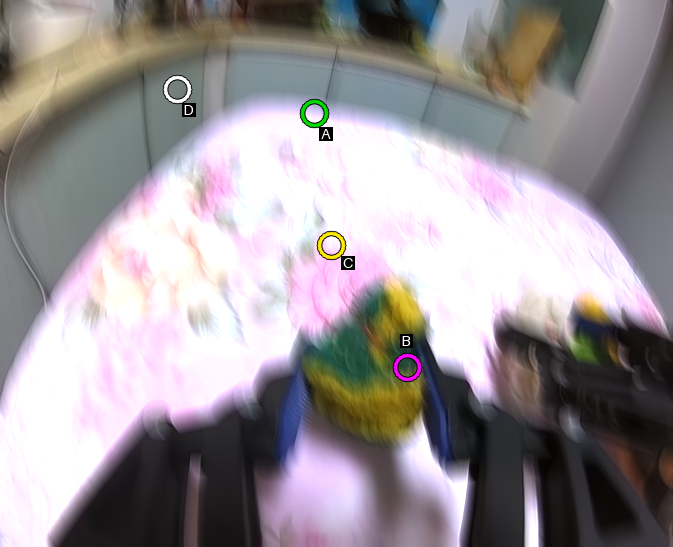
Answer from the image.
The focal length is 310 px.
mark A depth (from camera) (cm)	36.7
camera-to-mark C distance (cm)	22.1
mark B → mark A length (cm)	36.6
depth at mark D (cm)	64.9
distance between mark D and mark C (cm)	77.2
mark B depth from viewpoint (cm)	9.4
